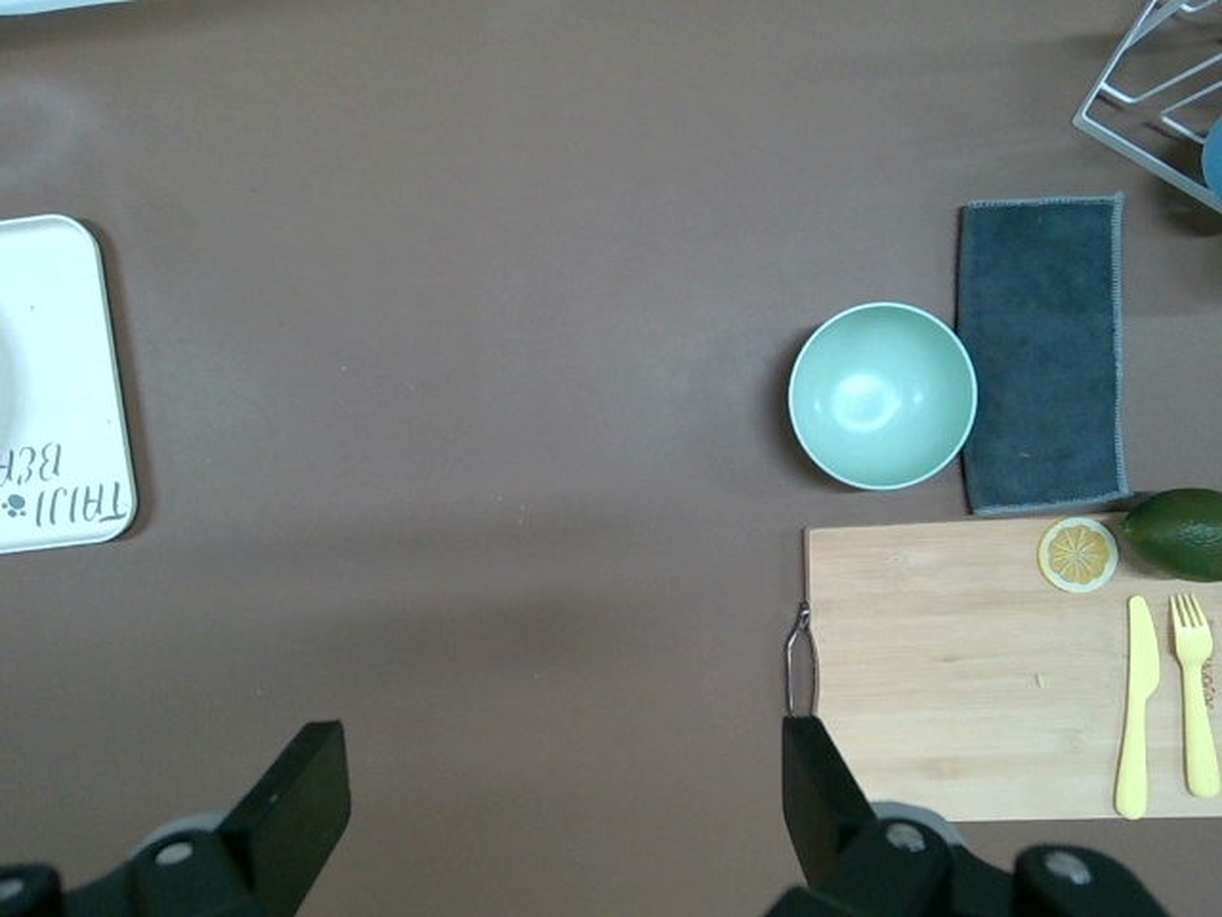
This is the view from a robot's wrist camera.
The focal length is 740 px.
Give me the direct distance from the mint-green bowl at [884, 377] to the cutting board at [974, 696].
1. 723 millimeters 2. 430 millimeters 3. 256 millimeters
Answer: 3
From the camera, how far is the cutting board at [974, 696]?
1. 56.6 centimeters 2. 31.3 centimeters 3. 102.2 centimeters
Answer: 1
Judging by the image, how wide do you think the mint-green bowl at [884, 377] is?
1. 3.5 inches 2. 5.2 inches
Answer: 2
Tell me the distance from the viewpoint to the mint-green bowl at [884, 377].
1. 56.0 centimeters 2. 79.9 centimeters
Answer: 1
